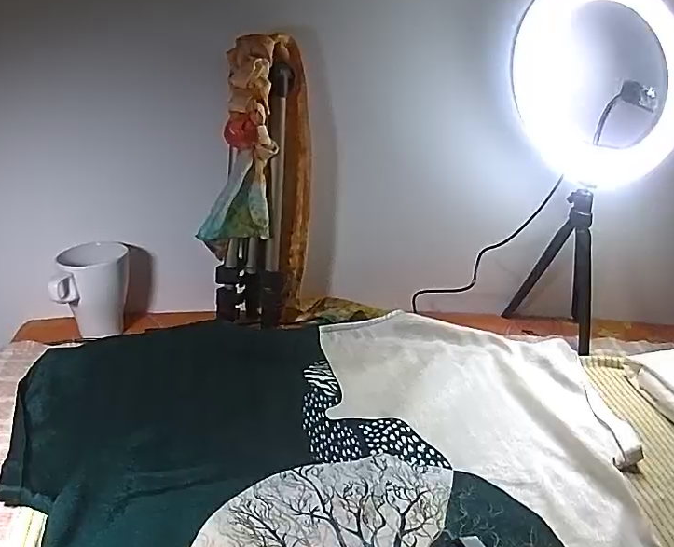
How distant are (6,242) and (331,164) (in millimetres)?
411

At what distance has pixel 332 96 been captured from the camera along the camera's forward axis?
25.47 inches

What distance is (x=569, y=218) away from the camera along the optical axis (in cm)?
72.0

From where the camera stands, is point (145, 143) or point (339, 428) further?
point (145, 143)

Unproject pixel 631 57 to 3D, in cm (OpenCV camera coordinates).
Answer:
(41.7, -30.1, 66.9)

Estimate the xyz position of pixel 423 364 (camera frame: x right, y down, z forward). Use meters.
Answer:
(0.095, 0.095, 0.609)

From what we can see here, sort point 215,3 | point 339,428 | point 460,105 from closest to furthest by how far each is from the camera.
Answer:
point 339,428, point 215,3, point 460,105

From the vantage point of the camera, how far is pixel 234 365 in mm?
564

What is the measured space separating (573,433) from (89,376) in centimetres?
47.5

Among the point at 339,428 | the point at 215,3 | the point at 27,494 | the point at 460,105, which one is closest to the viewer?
the point at 27,494

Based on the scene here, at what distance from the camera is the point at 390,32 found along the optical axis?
63.1cm

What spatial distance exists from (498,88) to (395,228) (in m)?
0.23

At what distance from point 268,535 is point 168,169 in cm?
43.8

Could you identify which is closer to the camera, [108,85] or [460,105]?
[108,85]

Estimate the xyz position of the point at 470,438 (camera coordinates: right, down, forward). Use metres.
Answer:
(0.127, 0.144, 0.499)

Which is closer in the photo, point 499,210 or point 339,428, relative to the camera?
point 339,428

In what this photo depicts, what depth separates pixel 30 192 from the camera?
0.61 meters

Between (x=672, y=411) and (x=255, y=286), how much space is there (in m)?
0.51

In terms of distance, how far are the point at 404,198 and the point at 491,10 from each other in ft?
0.88

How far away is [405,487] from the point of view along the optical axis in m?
0.43

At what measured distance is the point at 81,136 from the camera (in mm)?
604

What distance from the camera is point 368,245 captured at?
2.369 feet

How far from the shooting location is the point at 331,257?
2.359 ft
